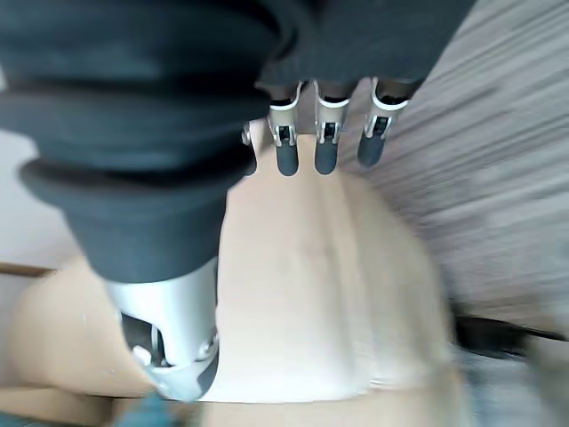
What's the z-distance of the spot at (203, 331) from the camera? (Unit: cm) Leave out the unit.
8.4
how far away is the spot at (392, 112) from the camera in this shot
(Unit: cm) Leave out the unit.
13.7
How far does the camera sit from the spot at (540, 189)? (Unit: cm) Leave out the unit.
51.9
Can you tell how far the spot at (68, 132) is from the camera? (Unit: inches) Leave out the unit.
1.6
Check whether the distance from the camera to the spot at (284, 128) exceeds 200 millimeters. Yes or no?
no
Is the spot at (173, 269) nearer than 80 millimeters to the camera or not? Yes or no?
yes
